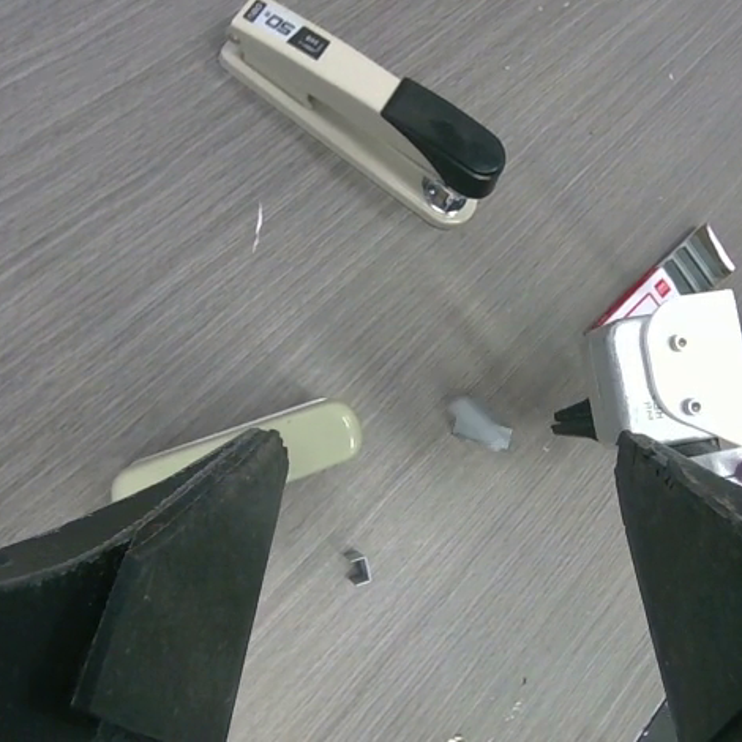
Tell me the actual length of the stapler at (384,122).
14.3 centimetres.
